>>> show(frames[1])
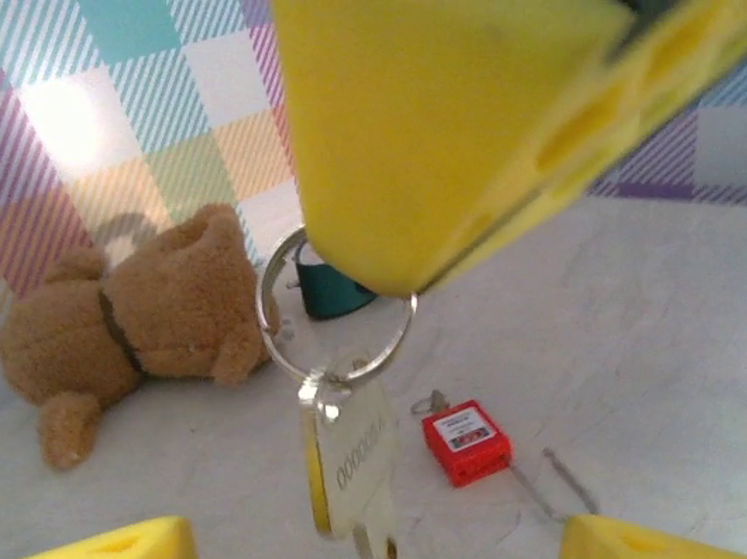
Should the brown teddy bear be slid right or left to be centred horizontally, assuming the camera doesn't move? right
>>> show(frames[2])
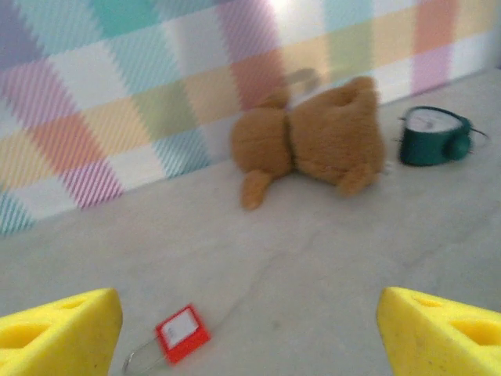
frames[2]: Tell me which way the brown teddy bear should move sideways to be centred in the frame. left
